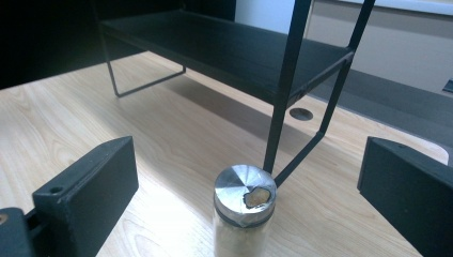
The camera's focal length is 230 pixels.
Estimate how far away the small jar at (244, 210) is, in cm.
23.4
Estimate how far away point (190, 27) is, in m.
0.50
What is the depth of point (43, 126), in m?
0.52
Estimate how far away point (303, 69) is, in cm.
32.3
